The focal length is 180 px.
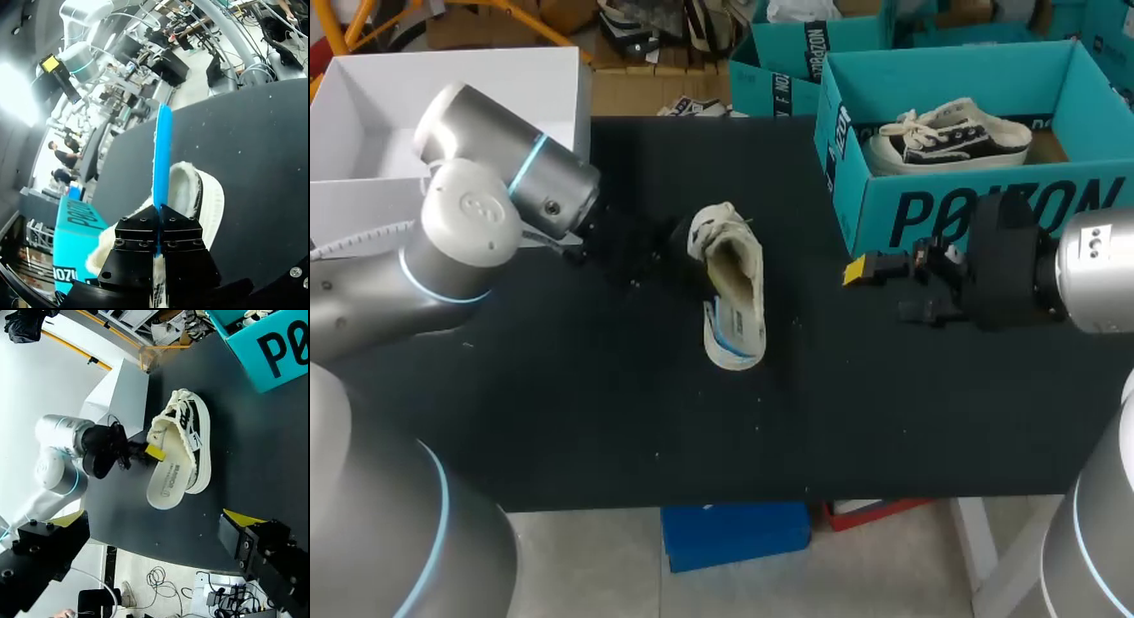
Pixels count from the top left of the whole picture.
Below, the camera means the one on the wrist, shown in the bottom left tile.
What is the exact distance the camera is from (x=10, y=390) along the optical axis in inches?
47.91

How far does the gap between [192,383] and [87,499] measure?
655mm

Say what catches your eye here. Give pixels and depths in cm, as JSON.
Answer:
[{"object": "insole", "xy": [168, 482], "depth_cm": 32.4}, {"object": "shoe", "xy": [185, 439], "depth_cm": 32.1}]

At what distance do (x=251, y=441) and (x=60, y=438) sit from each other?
1.389 feet

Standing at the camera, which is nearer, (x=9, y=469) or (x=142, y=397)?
(x=142, y=397)

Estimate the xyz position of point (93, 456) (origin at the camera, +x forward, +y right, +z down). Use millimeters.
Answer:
(335, -117, -14)

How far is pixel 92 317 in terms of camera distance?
150.8cm

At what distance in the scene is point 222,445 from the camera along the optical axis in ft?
1.15

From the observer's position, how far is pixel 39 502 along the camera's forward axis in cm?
39.3

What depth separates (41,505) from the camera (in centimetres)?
39.5

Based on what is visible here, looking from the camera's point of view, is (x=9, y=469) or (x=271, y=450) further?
(x=9, y=469)

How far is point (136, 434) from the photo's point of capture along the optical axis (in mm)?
622

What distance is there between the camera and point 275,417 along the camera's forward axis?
271 millimetres

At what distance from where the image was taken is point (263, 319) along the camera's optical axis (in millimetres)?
159

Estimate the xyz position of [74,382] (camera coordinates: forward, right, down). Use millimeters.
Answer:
(1741, -905, -912)

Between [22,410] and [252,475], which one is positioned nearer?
[252,475]

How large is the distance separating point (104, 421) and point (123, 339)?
7.170 ft

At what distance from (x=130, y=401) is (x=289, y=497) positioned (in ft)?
1.79
